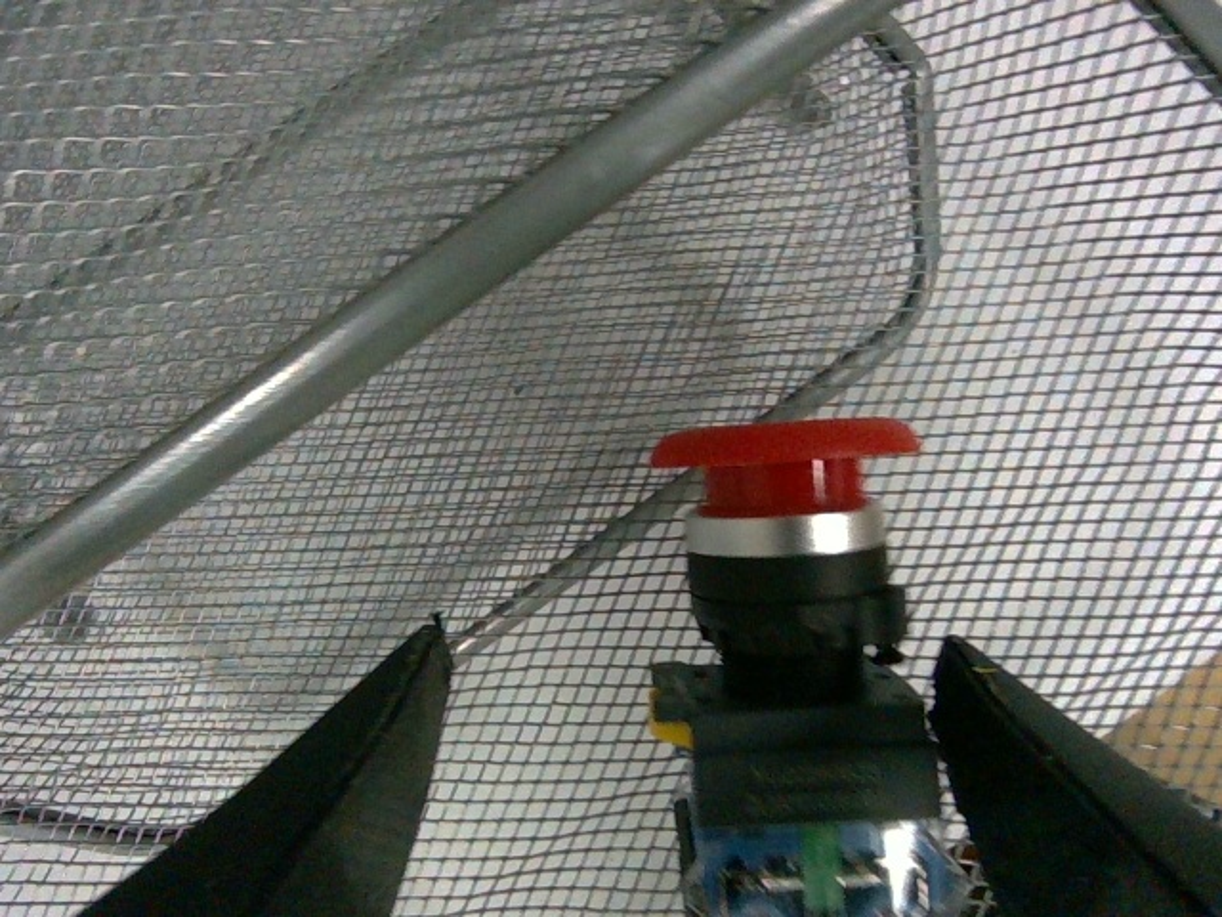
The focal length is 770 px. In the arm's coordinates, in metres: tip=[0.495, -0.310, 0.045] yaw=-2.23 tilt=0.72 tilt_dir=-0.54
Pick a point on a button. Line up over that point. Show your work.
Button: pixel (787, 575)
Where the gripper would land: (677, 630)
Offset right in the picture ≈ 0.013 m
Offset up in the picture ≈ 0.006 m
Picture right, in the arm's axes = (cos(yaw), sin(yaw)) = (cos(-2.23), sin(-2.23)) = (-0.612, -0.790)
Picture up, in the arm's axes = (-sin(yaw), cos(yaw)) = (0.790, -0.612)
Move = offset right × picture right + offset up × picture up = 0.013 × (-0.612, -0.790) + 0.006 × (0.790, -0.612) = (-0.003, -0.014) m
Goal = tip + move = (0.495, -0.310) + (-0.003, -0.014) = (0.492, -0.324) m
Distance to move = √((-0.003)² + (-0.014)²) = 0.014 m
Lined up already (within 0.02 m)? 0.014 < 0.02, so yes
